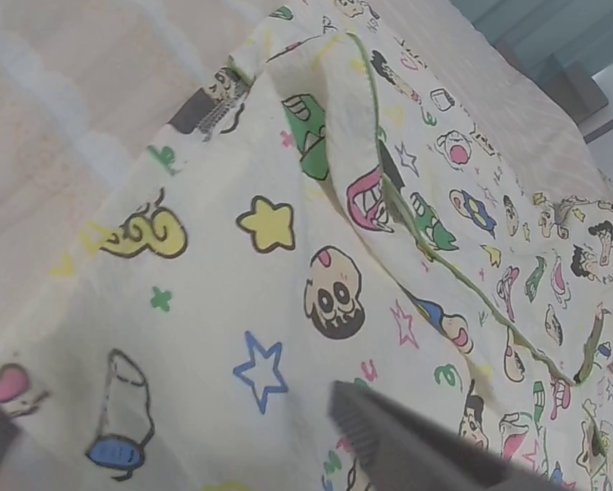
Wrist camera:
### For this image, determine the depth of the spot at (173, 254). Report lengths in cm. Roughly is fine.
11 centimetres

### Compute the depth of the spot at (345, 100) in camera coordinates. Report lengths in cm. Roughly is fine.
17 centimetres

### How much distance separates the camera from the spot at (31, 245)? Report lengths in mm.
84 millimetres

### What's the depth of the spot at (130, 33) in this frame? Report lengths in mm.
136 millimetres

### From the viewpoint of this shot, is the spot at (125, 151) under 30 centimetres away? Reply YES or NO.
YES

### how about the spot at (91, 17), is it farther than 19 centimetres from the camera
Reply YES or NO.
NO

